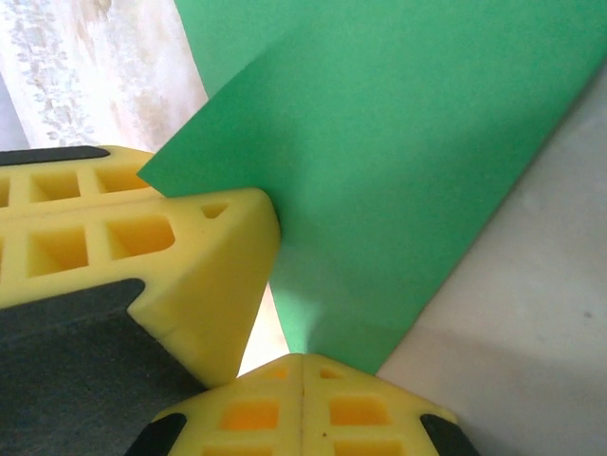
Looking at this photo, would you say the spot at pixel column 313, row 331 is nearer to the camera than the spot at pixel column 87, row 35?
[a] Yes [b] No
[a]
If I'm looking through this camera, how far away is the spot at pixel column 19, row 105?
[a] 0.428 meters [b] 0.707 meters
[a]
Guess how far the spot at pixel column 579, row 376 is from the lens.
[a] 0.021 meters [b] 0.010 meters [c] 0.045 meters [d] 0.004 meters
[c]
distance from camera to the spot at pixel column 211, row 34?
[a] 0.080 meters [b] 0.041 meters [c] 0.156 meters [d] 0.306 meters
[a]
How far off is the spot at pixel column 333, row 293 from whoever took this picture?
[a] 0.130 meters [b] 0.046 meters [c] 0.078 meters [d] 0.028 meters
[c]
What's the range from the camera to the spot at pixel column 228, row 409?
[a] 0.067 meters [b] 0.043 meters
[a]
